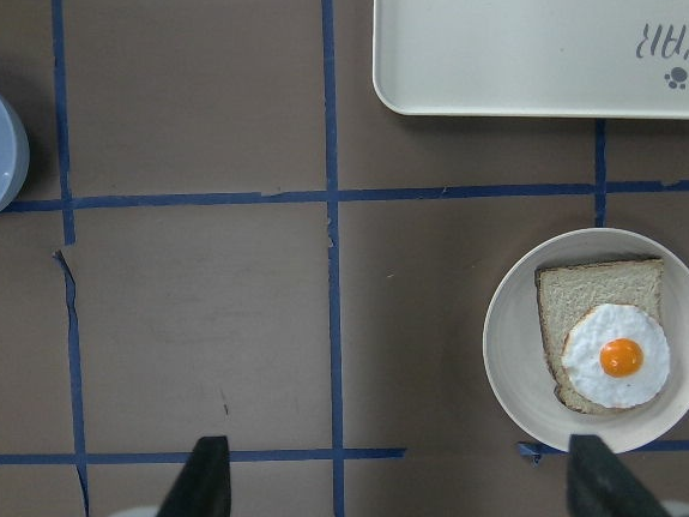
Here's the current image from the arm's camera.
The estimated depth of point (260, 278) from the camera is 51 cm.
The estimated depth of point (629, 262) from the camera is 47 cm.
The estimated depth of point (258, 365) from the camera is 51 cm.
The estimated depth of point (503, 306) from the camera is 49 cm.
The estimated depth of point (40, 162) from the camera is 50 cm.
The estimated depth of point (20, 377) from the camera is 52 cm.
